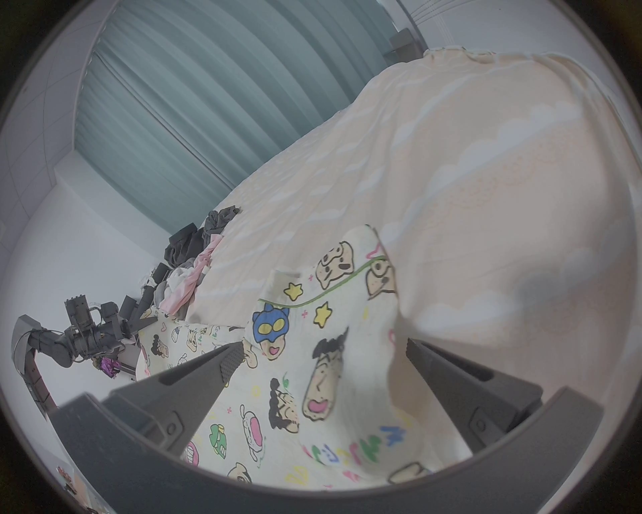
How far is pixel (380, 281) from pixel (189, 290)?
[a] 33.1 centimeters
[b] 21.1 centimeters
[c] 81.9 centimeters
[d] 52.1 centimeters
[d]

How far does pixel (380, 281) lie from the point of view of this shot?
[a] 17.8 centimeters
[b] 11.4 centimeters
[b]

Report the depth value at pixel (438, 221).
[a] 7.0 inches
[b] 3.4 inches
[b]

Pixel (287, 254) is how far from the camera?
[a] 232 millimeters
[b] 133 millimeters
[a]

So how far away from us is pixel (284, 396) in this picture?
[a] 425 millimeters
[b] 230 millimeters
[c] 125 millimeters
[c]

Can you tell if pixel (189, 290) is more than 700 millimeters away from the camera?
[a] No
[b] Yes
[a]

